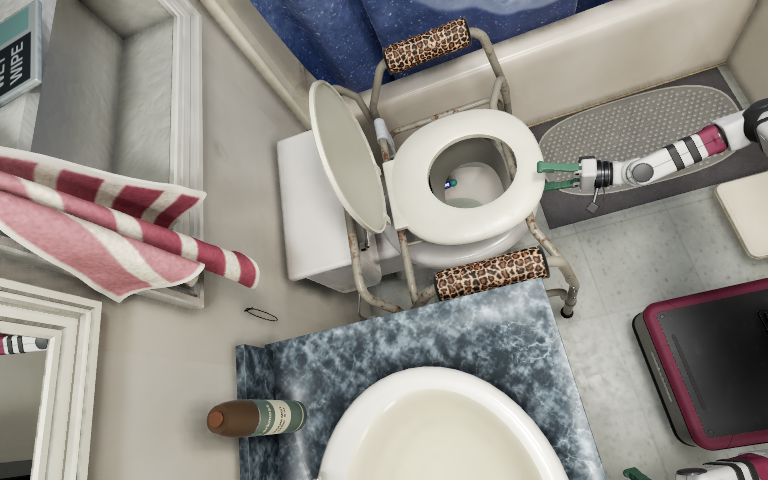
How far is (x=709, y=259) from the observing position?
146.9 centimetres

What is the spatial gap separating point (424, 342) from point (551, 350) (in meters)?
0.229

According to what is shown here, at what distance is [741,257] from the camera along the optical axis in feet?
4.734

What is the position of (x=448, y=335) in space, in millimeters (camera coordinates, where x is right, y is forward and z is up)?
(123, 853, -182)

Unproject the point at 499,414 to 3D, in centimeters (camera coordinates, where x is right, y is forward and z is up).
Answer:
(19.8, 76.6, -29.9)

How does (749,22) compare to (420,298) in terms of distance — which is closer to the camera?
(420,298)

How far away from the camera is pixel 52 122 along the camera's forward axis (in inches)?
30.43

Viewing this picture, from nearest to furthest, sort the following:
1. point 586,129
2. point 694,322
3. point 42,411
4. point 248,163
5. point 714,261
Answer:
point 42,411, point 248,163, point 694,322, point 714,261, point 586,129

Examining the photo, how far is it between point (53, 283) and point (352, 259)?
1.997 ft

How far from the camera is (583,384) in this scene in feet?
4.793

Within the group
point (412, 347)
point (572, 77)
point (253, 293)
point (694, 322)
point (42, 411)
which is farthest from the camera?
point (572, 77)

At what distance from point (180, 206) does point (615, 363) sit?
4.545 ft

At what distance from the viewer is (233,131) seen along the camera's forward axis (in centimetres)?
109.7

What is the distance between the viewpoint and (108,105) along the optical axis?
910 mm

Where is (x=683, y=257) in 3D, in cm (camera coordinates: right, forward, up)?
(100.0, 149.4, -5.8)

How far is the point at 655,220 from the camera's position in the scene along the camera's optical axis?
1.560 metres

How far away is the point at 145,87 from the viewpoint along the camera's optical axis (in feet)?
3.040

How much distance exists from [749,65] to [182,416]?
6.507ft

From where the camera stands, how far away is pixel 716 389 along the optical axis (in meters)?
1.152

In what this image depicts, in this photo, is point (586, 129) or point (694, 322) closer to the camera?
point (694, 322)

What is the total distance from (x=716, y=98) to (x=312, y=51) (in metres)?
1.449

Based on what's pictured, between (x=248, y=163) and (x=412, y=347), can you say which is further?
(x=248, y=163)

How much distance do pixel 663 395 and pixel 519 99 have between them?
3.563 feet
